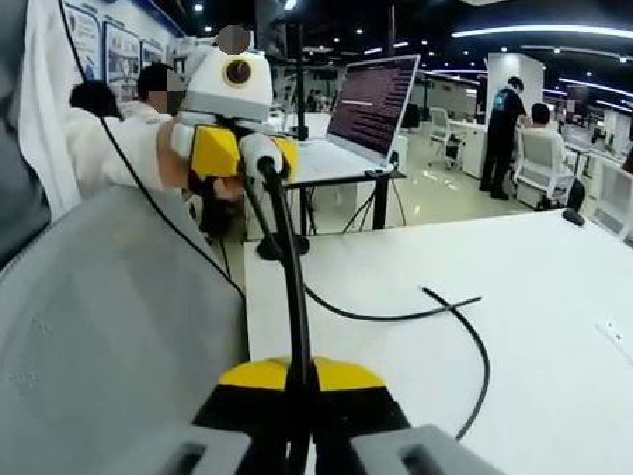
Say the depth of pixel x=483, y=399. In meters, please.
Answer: 0.275 m.
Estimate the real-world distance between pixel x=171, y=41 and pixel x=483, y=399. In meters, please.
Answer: 4.943 m.
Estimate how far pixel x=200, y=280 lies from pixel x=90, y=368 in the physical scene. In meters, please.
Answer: 0.213 m.
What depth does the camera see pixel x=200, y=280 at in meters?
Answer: 0.363 m.
